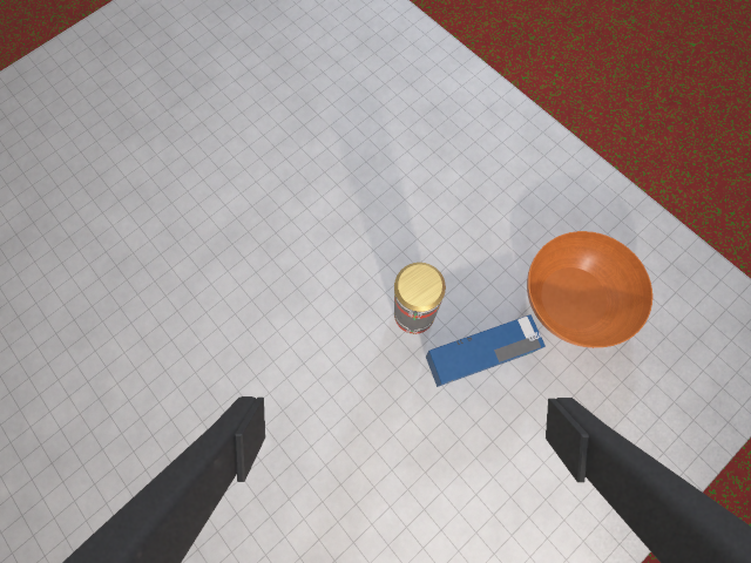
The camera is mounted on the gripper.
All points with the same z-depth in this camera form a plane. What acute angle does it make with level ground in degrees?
17 deg
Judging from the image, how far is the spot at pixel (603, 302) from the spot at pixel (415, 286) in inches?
11 inches
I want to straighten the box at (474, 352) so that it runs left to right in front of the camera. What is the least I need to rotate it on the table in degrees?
19 deg
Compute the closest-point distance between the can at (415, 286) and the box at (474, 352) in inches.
1 inch
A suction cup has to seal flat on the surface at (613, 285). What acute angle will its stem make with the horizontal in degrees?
47 deg
